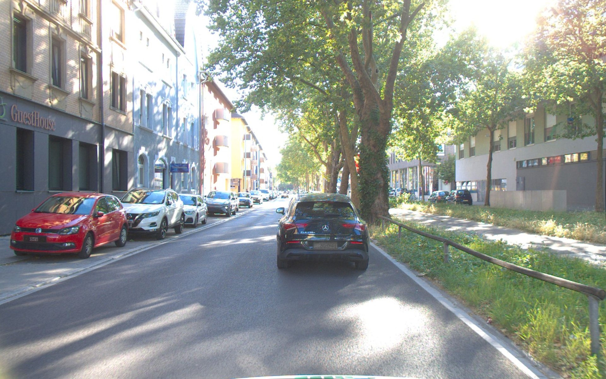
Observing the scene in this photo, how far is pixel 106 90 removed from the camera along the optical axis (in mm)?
23788

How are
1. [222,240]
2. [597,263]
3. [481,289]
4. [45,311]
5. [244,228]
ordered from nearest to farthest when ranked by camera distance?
[45,311], [481,289], [597,263], [222,240], [244,228]

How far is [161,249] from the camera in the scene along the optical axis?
553 inches

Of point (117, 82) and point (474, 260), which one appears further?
point (117, 82)

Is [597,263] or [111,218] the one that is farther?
[111,218]

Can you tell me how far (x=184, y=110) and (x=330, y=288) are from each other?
34379 millimetres

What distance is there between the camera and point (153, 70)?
3172 centimetres

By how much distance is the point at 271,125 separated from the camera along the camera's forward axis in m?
61.3

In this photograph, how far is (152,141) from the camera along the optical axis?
31.5 meters

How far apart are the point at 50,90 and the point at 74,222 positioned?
363 inches

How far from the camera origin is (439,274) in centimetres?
896

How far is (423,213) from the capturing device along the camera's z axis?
90.2 feet

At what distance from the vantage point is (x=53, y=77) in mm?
19650

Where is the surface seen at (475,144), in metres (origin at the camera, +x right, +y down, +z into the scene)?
(19.79, -4.67, 60.21)

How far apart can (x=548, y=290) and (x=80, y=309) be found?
6.35m

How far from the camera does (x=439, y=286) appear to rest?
331 inches

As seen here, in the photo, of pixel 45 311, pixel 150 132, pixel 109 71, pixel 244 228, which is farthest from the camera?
pixel 150 132

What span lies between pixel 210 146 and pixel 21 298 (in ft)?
145

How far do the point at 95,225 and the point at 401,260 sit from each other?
732 centimetres

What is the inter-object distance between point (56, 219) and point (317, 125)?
40.8m

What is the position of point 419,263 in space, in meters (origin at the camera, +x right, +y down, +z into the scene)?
(2.22, 1.47, 10.18)

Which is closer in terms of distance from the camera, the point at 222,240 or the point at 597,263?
the point at 597,263

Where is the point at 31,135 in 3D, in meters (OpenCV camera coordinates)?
(-9.50, -1.66, 17.53)
